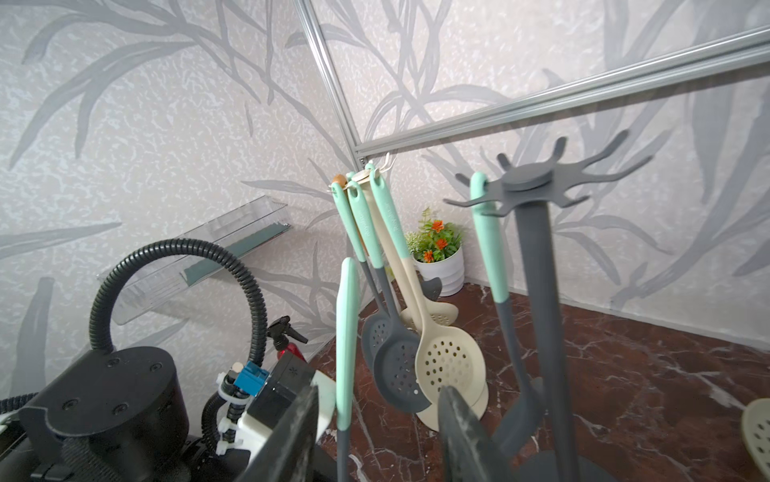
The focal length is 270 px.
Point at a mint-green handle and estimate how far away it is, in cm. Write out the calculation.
Pixel: (346, 390)
Opposite edges: (345, 429), (348, 257)
Apparent size = √((348 − 345)² + (429 − 257)²) = 172 px
Real size ≈ 10.5 cm
Distance from the camera = focal length × real size / apparent size = 270 × 10.5 / 172 = 16.5 cm
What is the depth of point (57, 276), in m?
0.481
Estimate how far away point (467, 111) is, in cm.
55.1
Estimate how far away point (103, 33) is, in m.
0.488
